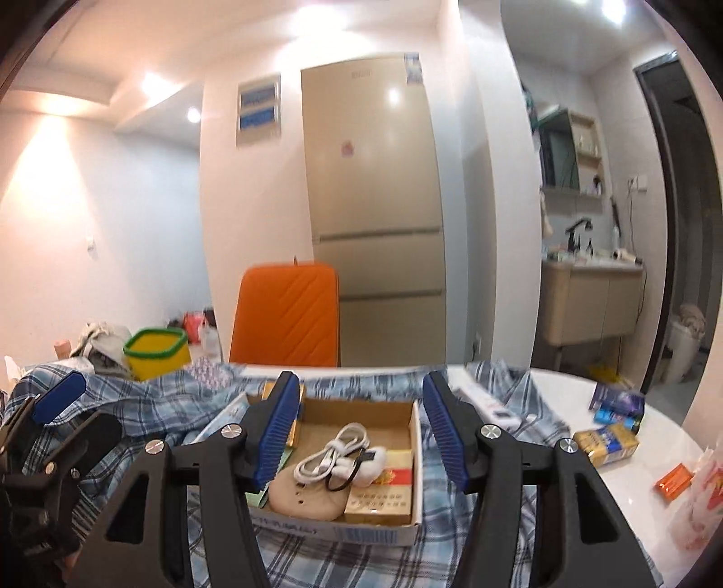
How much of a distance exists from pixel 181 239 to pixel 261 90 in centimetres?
207.8

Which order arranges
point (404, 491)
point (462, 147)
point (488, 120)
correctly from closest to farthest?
1. point (404, 491)
2. point (488, 120)
3. point (462, 147)

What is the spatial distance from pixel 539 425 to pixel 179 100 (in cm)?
290.8

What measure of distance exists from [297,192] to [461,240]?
1001 millimetres

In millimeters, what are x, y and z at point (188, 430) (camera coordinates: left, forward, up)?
(239, 301, -174)

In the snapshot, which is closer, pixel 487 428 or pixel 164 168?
pixel 487 428

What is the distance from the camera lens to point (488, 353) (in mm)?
1239

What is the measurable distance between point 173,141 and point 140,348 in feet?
10.690

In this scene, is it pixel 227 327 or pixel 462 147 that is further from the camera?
pixel 227 327

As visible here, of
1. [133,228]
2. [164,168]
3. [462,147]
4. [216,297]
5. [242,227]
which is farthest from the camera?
[164,168]

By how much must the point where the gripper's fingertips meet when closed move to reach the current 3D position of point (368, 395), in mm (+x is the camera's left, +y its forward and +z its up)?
(-10, 277, -100)

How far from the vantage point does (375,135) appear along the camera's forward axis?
0.937 meters

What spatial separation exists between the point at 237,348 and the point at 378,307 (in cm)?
57.1

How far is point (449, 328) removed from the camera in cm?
166.3

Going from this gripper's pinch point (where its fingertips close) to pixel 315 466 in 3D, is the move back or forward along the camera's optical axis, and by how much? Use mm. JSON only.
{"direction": "forward", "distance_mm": 118}

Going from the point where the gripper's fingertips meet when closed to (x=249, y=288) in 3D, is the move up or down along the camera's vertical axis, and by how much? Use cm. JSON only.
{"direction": "up", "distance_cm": 8.3}

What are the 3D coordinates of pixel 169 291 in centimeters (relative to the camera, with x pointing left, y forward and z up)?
(215.6, 258.1, 15.2)

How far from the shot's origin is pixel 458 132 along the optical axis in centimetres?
131.5

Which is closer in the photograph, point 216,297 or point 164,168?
point 216,297

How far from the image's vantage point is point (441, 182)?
144.7 centimetres

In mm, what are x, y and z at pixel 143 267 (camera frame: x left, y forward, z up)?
(2250, 2187, 391)

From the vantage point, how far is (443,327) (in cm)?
111.2

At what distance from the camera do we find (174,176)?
7.977 feet

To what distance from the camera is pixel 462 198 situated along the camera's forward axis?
1.455 m

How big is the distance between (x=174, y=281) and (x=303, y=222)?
83.32 inches

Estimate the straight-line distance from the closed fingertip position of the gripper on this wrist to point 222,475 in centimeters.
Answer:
8.3

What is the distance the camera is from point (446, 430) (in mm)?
84
